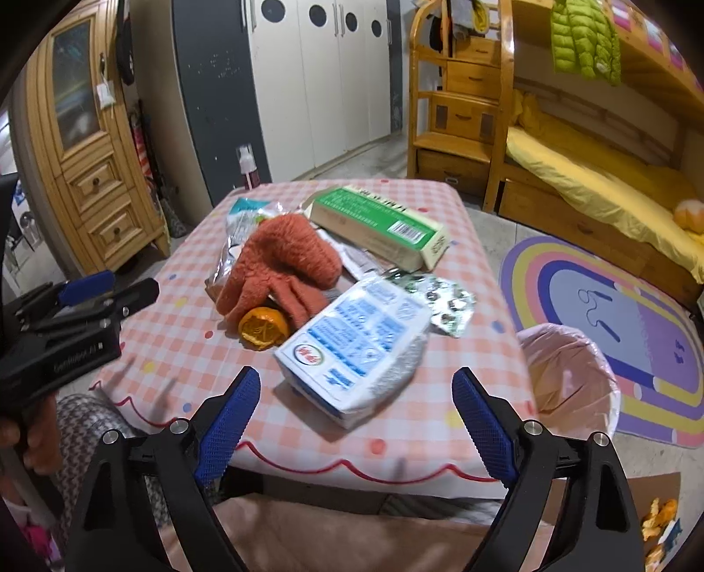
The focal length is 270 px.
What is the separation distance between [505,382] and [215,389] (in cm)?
24.0

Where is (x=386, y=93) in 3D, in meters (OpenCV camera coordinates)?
(0.271, -1.801, 1.861)

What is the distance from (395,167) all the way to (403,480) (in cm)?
185.8

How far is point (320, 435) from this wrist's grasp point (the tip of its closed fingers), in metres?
0.076

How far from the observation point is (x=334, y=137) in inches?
63.02

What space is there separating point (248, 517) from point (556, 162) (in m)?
1.507

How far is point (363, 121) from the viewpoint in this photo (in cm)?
178.5

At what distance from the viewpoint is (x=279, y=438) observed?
0.169 metres

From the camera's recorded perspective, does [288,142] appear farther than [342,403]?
Yes

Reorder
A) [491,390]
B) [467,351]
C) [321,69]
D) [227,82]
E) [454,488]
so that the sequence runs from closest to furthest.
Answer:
[454,488]
[491,390]
[467,351]
[227,82]
[321,69]

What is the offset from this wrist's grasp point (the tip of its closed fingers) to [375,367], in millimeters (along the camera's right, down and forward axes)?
(12, 8, 42)

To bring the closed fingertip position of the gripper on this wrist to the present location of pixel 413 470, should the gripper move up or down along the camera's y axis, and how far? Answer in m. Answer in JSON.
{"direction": "down", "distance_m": 0.076}

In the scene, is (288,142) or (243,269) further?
(288,142)

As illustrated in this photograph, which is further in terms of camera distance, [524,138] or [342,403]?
[524,138]

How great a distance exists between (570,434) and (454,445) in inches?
17.06

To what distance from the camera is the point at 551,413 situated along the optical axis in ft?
1.405

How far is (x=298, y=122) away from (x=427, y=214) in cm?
132.5

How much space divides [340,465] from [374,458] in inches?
0.91

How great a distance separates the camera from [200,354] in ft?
0.728

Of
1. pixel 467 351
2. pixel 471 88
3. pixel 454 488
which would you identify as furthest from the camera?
pixel 471 88

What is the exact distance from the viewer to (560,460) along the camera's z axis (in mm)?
53

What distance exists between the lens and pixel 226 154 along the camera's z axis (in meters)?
0.994

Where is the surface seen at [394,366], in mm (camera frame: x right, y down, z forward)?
(26, 45, 175)

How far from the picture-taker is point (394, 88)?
1.939 metres

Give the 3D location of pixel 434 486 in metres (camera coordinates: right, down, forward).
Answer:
(0.055, 0.129, 0.149)

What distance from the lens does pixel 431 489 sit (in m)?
0.150

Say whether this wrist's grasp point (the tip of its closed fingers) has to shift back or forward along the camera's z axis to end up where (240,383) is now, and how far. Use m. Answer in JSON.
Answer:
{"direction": "back", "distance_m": 0.035}
